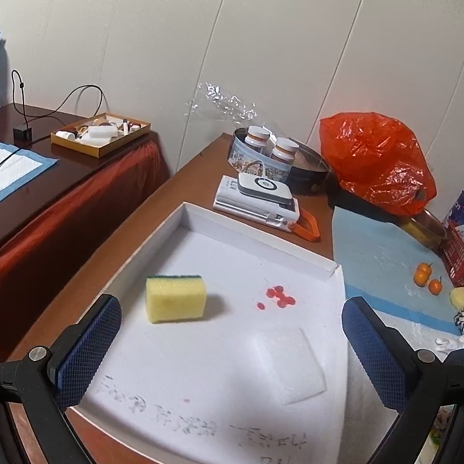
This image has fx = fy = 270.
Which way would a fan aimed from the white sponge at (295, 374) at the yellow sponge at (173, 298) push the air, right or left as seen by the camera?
left
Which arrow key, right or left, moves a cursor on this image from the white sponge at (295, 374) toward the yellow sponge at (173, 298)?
left
